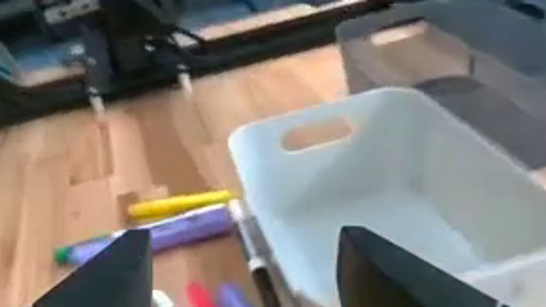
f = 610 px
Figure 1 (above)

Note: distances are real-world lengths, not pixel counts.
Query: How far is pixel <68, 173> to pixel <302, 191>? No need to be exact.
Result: 24 cm
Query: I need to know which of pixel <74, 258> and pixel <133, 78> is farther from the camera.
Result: pixel <133, 78>
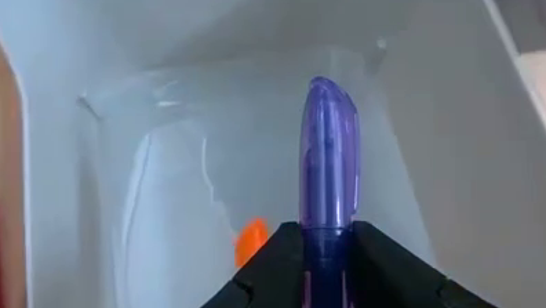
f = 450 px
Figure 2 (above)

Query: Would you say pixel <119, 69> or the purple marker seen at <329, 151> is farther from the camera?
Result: pixel <119, 69>
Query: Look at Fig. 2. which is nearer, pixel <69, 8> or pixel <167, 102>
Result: pixel <69, 8>
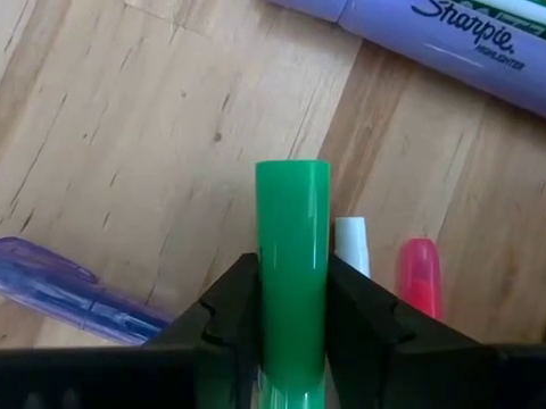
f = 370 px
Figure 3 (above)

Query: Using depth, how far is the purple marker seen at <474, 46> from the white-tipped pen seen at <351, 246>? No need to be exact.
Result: 6 cm
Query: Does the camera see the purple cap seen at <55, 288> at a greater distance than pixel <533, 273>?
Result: no
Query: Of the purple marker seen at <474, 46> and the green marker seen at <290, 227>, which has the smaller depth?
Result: the green marker
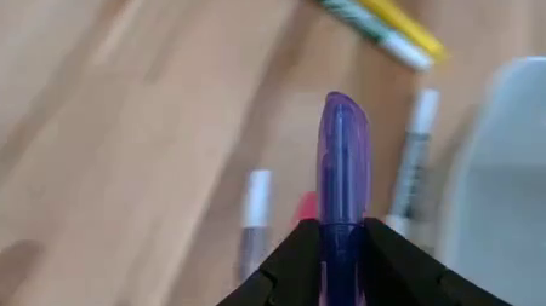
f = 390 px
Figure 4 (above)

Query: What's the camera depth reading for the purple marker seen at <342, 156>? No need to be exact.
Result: 9 cm
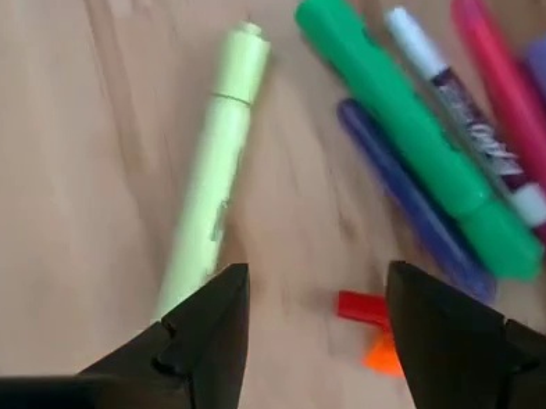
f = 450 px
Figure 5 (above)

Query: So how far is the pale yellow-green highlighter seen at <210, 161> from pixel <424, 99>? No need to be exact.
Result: 8 cm
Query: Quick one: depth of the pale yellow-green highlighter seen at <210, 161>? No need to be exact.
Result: 16 cm
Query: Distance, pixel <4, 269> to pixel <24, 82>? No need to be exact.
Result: 8 cm
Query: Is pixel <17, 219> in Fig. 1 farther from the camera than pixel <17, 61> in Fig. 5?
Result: yes
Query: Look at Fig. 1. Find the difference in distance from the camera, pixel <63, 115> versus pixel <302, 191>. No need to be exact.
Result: 23 cm
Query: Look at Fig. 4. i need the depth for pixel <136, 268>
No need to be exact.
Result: 17 cm
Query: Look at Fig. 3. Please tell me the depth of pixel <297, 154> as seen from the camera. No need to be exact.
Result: 11 cm
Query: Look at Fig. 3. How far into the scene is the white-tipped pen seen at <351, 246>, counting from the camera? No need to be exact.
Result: 10 cm
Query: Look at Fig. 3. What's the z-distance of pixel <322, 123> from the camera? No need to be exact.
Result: 11 cm
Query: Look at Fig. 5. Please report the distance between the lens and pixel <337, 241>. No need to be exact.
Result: 17 cm
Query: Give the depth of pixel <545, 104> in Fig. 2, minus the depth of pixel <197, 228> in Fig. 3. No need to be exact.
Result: 10 cm
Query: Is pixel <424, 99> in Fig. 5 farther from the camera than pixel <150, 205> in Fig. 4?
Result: no
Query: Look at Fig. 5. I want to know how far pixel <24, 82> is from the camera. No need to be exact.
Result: 19 cm
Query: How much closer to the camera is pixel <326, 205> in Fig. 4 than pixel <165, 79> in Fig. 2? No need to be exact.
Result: 11 cm
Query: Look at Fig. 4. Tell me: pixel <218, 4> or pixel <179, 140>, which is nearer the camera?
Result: pixel <179, 140>
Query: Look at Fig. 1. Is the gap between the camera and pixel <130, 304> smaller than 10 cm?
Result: yes
